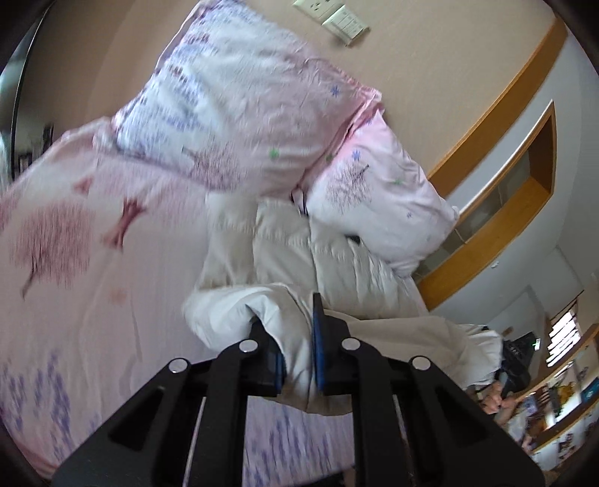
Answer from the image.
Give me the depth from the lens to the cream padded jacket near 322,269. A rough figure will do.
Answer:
342 millimeters.
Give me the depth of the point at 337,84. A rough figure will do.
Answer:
408 millimeters.
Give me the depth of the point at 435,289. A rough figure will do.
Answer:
1680 millimeters.
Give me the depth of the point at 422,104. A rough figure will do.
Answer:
503 millimeters.
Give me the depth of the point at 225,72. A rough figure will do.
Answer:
319 millimeters.
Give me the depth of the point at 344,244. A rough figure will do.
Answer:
419 millimeters.
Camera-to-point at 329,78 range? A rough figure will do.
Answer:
390 millimeters.
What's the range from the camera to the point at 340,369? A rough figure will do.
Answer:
70 millimeters.
